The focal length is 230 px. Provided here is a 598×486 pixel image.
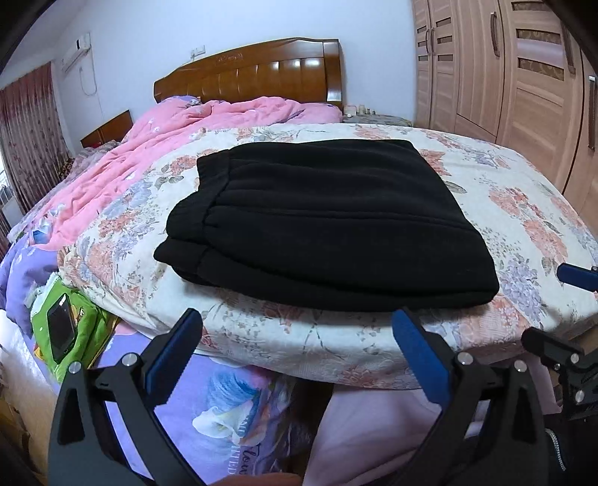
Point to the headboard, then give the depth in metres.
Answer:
[258, 71], 1.390 metres

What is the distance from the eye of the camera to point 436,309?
0.177m

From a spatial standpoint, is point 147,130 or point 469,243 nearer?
point 469,243

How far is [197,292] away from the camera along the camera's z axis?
21.7cm

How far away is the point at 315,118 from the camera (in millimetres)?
1128

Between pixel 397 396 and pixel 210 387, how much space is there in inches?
9.45

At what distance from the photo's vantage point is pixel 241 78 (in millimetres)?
1443

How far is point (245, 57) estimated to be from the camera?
1332 millimetres

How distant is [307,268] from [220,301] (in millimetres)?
97

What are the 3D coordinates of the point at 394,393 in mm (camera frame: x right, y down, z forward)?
(114, 177, 218)

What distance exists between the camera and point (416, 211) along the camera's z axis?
0.599ft

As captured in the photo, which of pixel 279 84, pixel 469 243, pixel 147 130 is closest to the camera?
pixel 469 243

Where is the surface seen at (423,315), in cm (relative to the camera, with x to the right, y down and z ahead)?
(11.1, 6.1, 17.6)

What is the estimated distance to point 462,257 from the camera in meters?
0.156

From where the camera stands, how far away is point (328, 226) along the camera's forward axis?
185 millimetres

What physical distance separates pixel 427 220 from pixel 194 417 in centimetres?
34.8

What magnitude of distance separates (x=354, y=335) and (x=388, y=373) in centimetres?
7.1

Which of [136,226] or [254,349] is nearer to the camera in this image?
[254,349]
